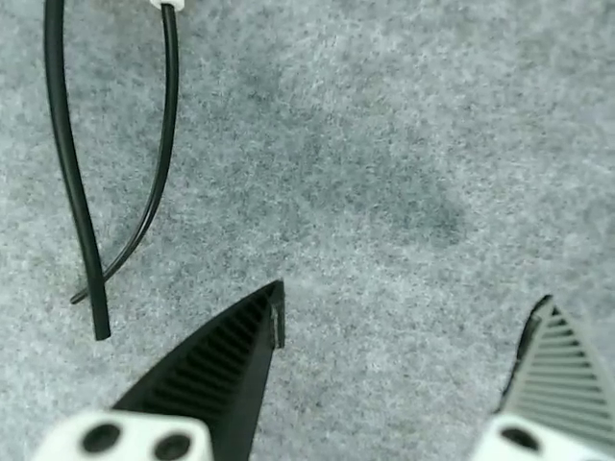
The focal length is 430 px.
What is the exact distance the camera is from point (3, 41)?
0.165 m

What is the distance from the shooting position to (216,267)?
16.0 centimetres

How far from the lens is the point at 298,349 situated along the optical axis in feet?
0.520

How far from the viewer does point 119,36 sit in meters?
0.155

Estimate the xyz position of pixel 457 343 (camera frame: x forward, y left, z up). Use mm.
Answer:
(147, -51, -37)

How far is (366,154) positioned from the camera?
0.470 ft

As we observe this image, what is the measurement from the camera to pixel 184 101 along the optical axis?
0.153 m

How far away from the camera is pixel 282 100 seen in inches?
5.76

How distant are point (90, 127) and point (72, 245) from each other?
0.046 metres

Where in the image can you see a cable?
(72, 192)

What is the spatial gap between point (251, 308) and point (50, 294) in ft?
0.351

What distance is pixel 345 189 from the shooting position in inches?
5.76

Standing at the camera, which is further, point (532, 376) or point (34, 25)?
point (34, 25)

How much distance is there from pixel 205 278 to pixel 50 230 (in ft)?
0.217

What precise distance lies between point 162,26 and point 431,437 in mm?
172

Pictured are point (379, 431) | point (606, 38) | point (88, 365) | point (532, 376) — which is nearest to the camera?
point (532, 376)

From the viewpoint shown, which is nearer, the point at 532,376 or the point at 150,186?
the point at 532,376

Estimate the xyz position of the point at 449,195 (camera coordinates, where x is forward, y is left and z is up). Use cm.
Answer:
(14.0, -4.6, 1.2)
